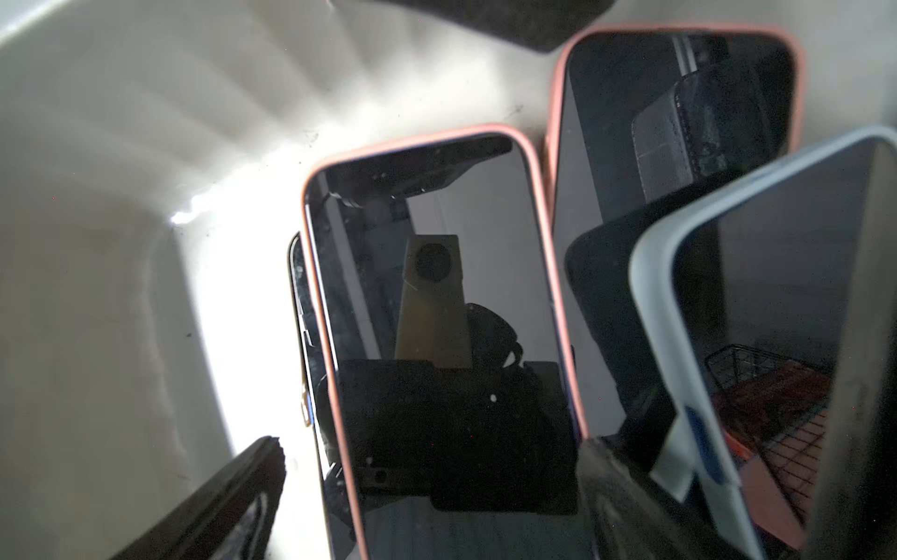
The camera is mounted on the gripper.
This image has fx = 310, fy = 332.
Sideways move to line up with the pink phone at 462,333, please. Answer in centimetres. Answer: Right: 0.8 centimeters
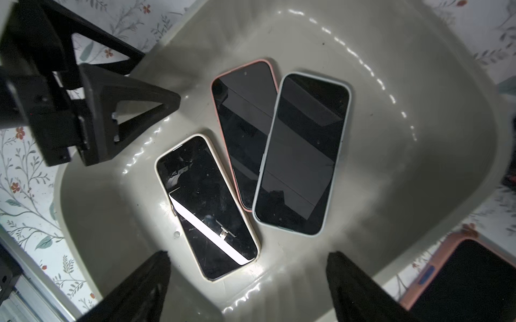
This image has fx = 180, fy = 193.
Sideways move to line up with the pink-cased phone at 258,61, please. Answer in centimetres. Answer: Right: 0.7 centimeters
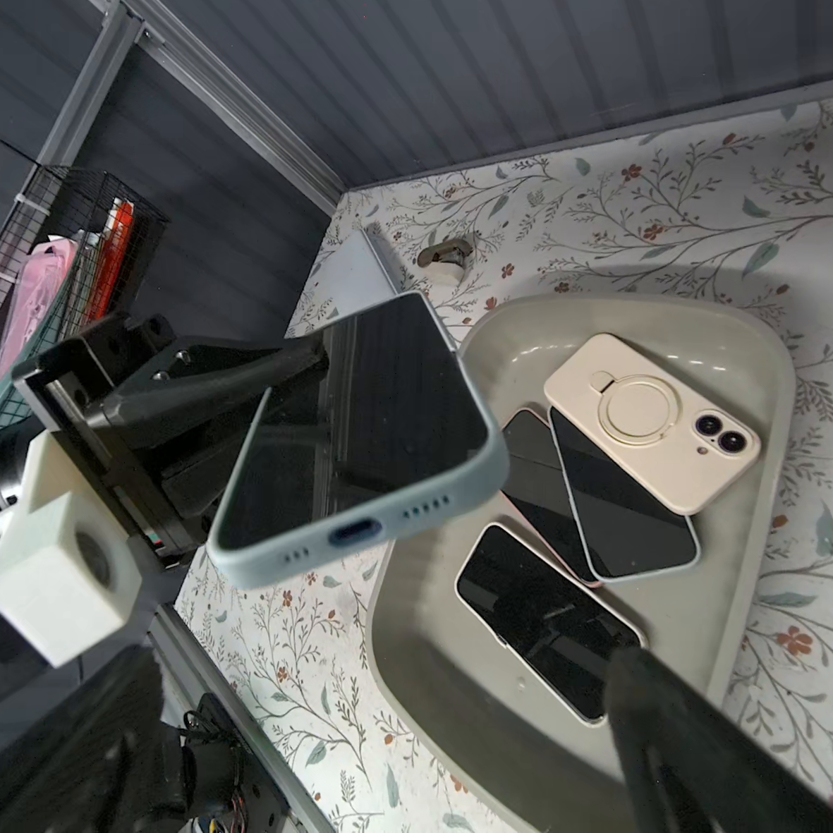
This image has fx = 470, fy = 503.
Sideways move to line up with the pink-cased phone at 656,425, please. Answer in centimetres. Answer: Right: 20.1 centimeters
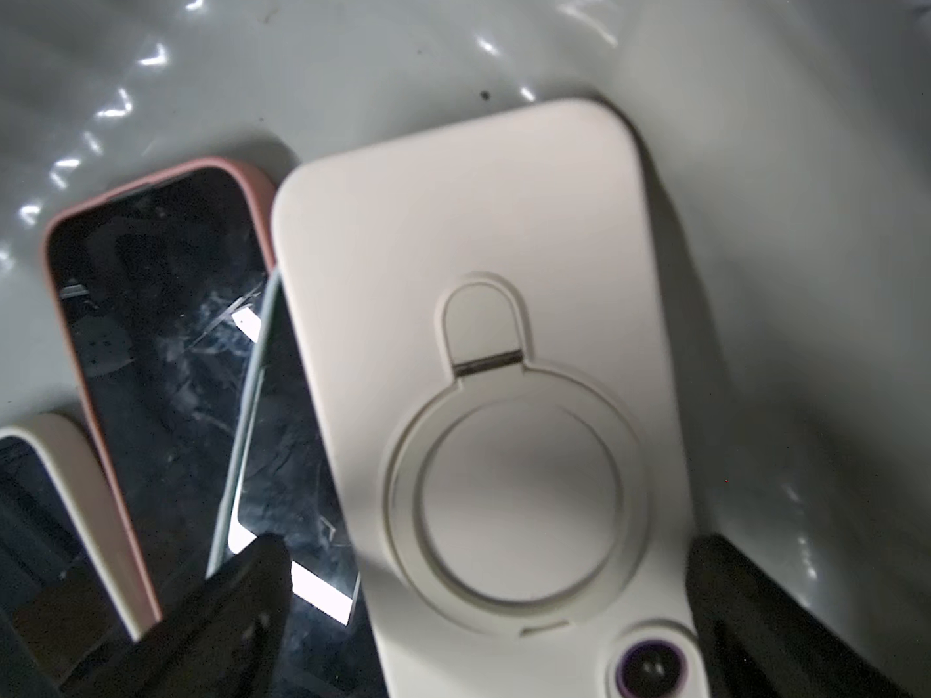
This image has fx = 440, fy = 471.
Sideways move to line up with the pink-cased phone at 257,189, please. Answer in centimetres. Answer: Left: 5.9 centimeters
